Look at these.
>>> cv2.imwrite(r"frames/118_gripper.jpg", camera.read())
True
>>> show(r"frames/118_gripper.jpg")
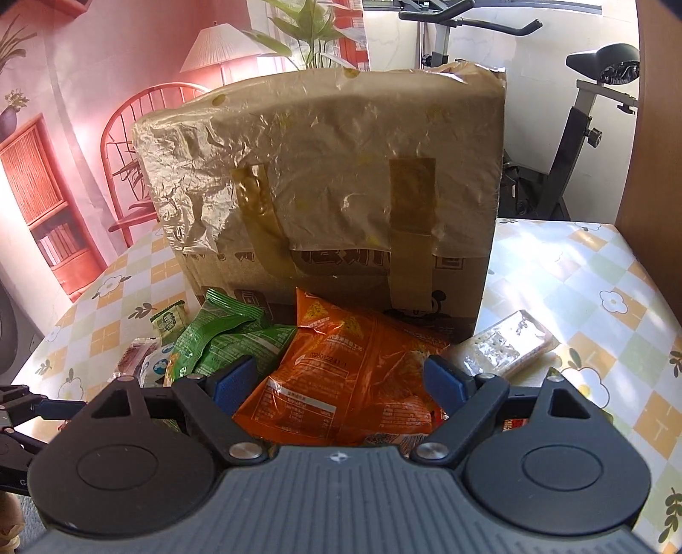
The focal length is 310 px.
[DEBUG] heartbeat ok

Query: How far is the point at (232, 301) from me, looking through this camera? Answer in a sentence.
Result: The point at (232, 301) has a depth from the camera of 276 mm.
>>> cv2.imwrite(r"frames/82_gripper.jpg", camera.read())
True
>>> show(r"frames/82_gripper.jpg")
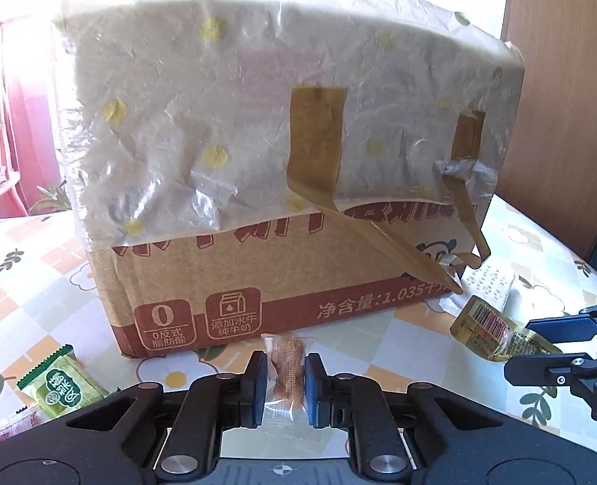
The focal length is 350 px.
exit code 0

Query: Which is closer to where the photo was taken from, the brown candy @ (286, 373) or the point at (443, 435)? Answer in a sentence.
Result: Of the brown candy @ (286, 373) and the point at (443, 435), the shallower in depth is the point at (443, 435).
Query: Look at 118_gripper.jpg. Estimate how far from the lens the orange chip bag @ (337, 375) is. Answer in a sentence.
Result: The orange chip bag @ (337, 375) appears at a camera distance of 181 mm.
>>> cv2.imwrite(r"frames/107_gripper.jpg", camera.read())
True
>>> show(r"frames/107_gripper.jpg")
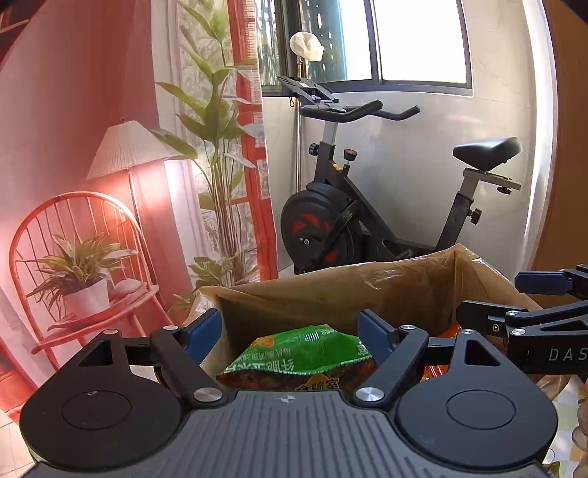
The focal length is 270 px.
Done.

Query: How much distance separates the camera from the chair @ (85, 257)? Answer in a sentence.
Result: The distance between the lens and the chair @ (85, 257) is 558 mm.
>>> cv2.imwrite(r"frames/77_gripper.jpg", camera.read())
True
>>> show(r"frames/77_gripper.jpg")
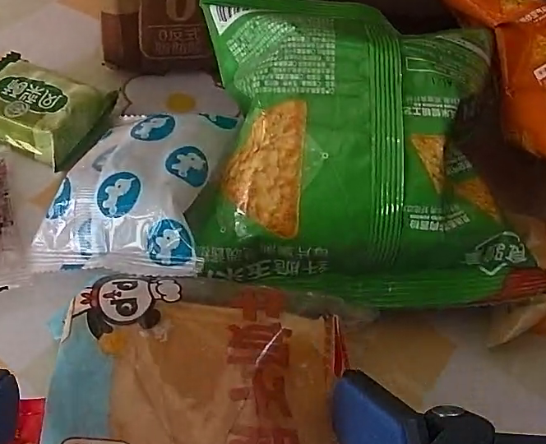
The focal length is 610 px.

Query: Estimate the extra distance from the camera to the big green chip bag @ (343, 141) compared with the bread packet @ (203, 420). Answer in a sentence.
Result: The front-to-back separation from the bread packet @ (203, 420) back to the big green chip bag @ (343, 141) is 46 mm.
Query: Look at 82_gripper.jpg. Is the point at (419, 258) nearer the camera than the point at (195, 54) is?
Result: No.
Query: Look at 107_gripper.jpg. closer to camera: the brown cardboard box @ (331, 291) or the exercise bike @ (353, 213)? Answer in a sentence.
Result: Of the brown cardboard box @ (331, 291) and the exercise bike @ (353, 213), the camera is closer to the brown cardboard box.
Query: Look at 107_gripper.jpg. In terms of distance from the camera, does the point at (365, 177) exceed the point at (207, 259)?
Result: Yes.
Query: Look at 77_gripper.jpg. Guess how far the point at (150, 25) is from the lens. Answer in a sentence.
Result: Measured from the camera, the point at (150, 25) is 262 mm away.
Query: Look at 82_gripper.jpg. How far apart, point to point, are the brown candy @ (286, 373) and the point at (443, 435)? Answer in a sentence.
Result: The brown candy @ (286, 373) and the point at (443, 435) sit about 82 mm from each other.
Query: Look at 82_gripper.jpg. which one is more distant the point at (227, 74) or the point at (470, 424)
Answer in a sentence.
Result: Of the point at (227, 74) and the point at (470, 424), the one farther from the camera is the point at (227, 74).
